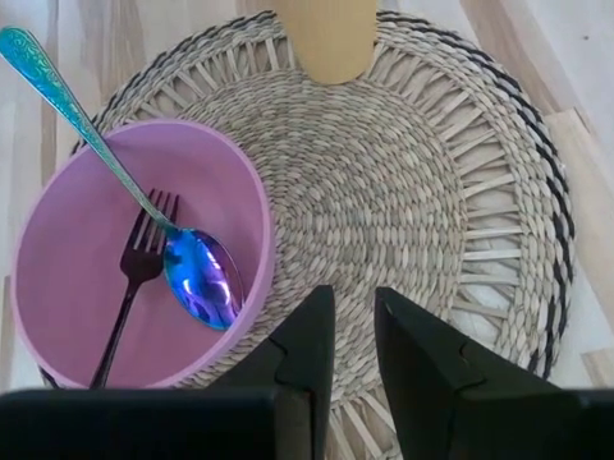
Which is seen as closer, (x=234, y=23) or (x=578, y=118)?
(x=578, y=118)

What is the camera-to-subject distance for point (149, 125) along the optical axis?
0.241m

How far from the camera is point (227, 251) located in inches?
10.34

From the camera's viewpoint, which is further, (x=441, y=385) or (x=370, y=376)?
(x=370, y=376)

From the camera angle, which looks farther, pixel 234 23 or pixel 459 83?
pixel 234 23

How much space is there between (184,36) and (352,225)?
24.0 centimetres

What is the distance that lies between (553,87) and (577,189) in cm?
7.7

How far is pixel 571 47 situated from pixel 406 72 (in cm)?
11.6

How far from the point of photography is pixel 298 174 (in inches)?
11.62

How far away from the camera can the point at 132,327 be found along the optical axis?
25.9 cm

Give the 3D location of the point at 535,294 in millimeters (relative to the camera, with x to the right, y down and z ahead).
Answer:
(133, 38, 236)

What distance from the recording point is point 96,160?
0.827ft

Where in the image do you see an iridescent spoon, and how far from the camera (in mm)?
(193, 276), 250 mm

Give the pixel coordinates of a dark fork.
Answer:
(141, 265)

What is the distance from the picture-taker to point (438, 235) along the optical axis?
259mm

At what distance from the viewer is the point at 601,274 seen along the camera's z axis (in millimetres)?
235

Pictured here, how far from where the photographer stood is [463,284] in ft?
0.811

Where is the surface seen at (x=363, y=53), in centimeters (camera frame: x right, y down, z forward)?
(4.0, -12.5, 29.0)
